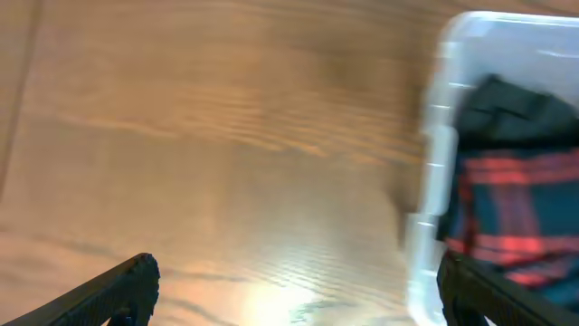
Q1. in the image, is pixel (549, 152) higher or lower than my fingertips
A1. higher

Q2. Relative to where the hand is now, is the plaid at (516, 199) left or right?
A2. right

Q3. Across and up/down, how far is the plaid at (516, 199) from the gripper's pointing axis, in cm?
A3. right 21.4, then down 8.1

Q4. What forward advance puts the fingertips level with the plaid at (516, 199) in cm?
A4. 16.4

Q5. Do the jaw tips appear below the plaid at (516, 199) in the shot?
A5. yes

